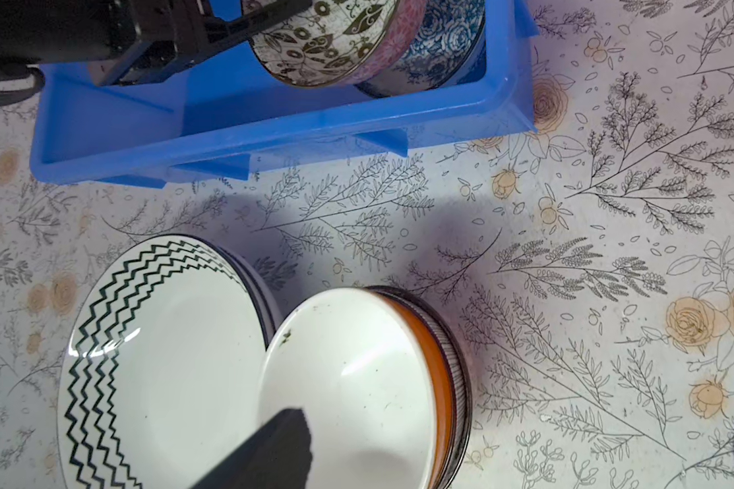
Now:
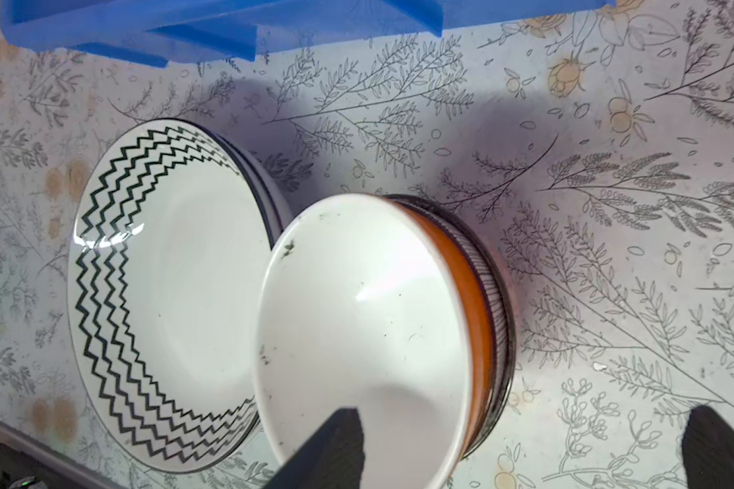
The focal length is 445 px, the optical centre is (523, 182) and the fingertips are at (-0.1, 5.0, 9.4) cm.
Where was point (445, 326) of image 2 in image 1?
[415, 393]
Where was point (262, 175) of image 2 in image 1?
[255, 277]
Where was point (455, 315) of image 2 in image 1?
[424, 382]
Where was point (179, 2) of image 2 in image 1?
[202, 147]
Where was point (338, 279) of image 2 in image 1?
[326, 361]
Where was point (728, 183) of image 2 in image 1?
[629, 258]
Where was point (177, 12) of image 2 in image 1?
[199, 153]
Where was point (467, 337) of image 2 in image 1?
[432, 399]
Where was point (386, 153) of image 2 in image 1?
[362, 250]
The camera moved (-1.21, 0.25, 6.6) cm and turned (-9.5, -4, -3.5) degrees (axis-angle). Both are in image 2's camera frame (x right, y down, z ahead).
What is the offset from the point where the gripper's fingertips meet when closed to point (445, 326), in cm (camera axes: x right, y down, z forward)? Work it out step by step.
Match in image 1: (415, 393)
Lens distortion: small, but non-square pixels can throw off triangulation
Depth by eye ≈ 21.5 cm
Right of the camera ≈ -3.8 cm
Down from the camera ≈ 6.5 cm
From the fingertips = (right, down, depth) - fingertips = (-3.8, 6.5, 21.5) - (-0.1, 5.0, 9.4) = (-3.7, 1.5, 12.1) cm
Is that point where the fingertips would close? no
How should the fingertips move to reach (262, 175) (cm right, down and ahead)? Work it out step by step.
Match in image 1: (255, 277)
Lens distortion: small
Without the rotation = (255, 277) rotated by (9.5, 4, 3.5) degrees = (297, 185)
Parallax in x = 297 - 262 = 35 px
Pixels from centre = 297 - 523 = -226 px
Depth = (focal length · move right - pixels from centre · move ahead) / parallax = (445 · (-1.21) - (-226) · 6.6) / 35 = (-538.45 - (-1491.6)) / 35 = 953.15 / 35 = 27.2 cm
Right of the camera = (x - centre x) · depth / focal length = (262 - 523) · 27.2 / 445 = -16.0 cm
Down from the camera = (y - centre y) · depth / focal length = (175 - 182) · 27.2 / 445 = -0.4 cm
From the fingertips = (right, down, depth) - fingertips = (-16.0, -0.4, 27.2) - (-0.1, 5.0, 9.4) = (-15.9, -5.4, 17.8) cm
Is that point where the fingertips would close? no
